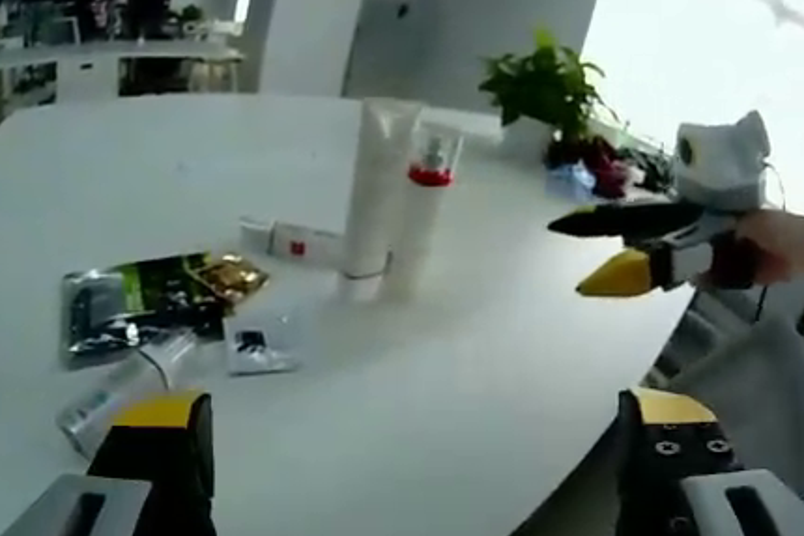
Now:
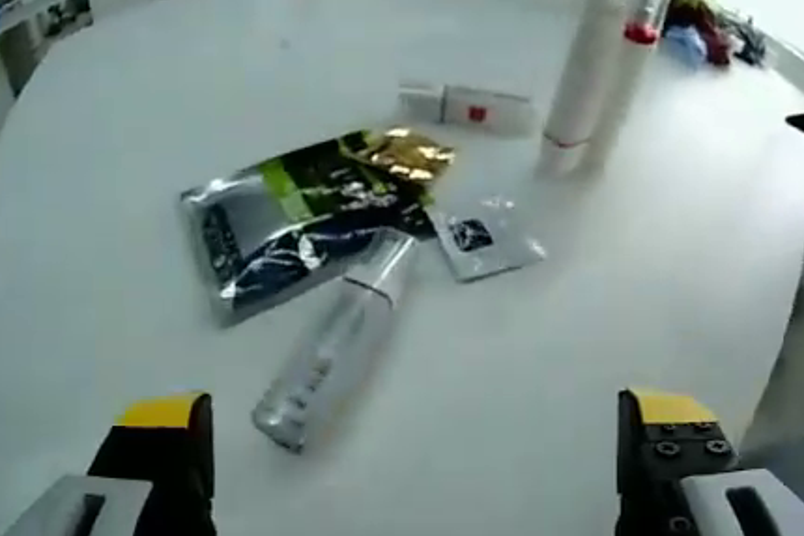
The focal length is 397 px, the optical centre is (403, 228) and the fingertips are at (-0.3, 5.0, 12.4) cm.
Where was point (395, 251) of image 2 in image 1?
[184, 344]
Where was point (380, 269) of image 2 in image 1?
[170, 354]
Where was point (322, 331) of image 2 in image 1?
[112, 379]
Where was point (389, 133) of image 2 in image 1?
[225, 257]
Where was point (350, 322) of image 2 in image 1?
[131, 378]
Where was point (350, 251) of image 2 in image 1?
[160, 339]
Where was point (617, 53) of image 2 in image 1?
[401, 197]
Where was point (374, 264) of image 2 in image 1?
[162, 346]
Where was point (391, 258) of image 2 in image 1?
[180, 349]
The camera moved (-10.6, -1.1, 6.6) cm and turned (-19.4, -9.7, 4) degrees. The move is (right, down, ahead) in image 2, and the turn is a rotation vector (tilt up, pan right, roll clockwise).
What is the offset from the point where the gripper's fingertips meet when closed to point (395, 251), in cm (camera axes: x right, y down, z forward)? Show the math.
In image 1: (184, 344)
Lens distortion: too large to triangulate
Estimated depth ≈ 20.7 cm
Right of the camera = (x - centre x) × depth / focal length = (395 - 403) × 20.7 / 397 = -0.4 cm
Down from the camera = (y - centre y) × depth / focal length = (251 - 228) × 20.7 / 397 = 1.2 cm
From the fingertips = (right, down, depth) - fingertips = (-0.4, 1.2, 20.7) - (-0.3, 5.0, 12.4) = (-0.1, -3.8, 8.3) cm
Would closing now pinch that exact spot? no
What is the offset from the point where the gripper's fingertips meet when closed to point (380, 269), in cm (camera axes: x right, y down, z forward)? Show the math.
In image 1: (170, 354)
Lens distortion: too large to triangulate
Estimated depth ≈ 19.7 cm
Right of the camera = (x - centre x) × depth / focal length = (380 - 403) × 19.7 / 397 = -1.1 cm
Down from the camera = (y - centre y) × depth / focal length = (269 - 228) × 19.7 / 397 = 2.0 cm
From the fingertips = (right, down, depth) - fingertips = (-1.1, 2.0, 19.7) - (-0.3, 5.0, 12.4) = (-0.8, -3.0, 7.3) cm
Would closing now pinch that exact spot? no
